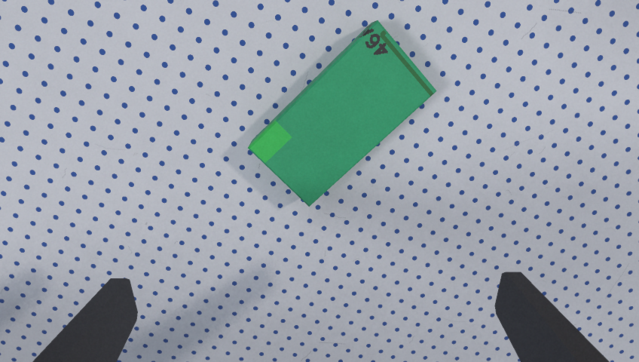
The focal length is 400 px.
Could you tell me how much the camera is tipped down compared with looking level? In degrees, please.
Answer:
72
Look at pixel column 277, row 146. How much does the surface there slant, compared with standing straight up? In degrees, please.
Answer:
90
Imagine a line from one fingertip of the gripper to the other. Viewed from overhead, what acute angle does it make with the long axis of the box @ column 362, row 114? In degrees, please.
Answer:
43
